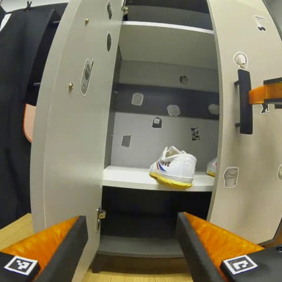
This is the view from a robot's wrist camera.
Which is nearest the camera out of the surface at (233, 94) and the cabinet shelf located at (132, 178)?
The surface at (233, 94)
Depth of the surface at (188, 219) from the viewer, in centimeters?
13.6 centimeters
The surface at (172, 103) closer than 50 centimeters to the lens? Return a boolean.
False
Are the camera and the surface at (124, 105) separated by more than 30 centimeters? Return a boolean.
True
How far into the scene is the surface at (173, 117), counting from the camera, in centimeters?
66.3 centimeters
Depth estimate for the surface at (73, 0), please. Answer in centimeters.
14.4 centimeters
